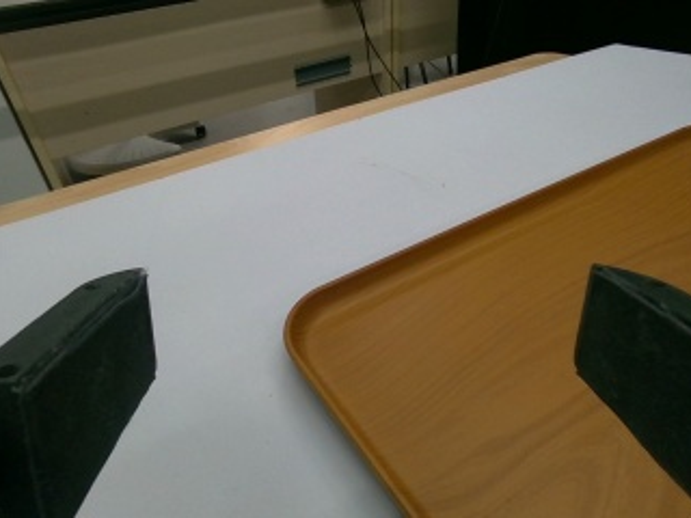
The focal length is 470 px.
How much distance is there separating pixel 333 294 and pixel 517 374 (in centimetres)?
9.0

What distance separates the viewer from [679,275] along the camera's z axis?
242mm

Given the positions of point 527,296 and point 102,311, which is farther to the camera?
point 527,296

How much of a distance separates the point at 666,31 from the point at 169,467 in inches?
49.35

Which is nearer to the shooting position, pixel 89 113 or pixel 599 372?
pixel 599 372

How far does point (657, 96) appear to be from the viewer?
460 millimetres

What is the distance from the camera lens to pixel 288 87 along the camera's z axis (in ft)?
4.829

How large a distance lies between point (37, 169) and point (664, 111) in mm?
1312

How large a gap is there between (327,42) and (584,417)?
1483 mm

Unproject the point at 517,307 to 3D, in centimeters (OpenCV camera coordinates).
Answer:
(8.2, 2.3, 22.9)

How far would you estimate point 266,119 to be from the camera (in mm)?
2169

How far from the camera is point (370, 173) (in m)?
0.363

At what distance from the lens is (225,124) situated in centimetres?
216.6

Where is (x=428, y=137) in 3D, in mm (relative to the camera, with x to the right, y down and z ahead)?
(72, -107, 416)

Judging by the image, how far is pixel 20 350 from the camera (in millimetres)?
62

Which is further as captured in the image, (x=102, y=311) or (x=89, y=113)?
(x=89, y=113)

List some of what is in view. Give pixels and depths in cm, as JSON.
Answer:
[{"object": "white table", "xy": [214, 268], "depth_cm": 27.4}]

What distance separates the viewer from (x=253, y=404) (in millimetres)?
194
